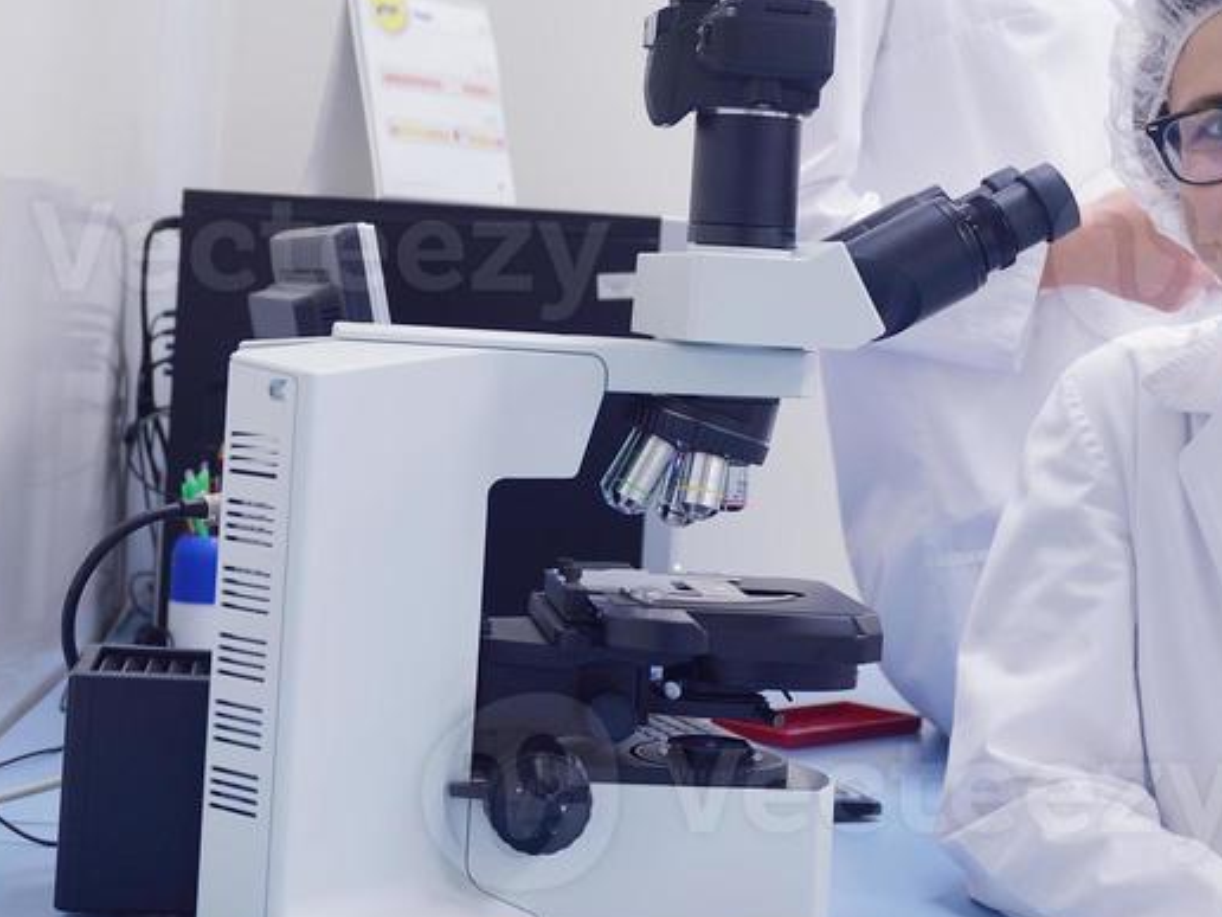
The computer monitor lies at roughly 1.76 metres from the camera.
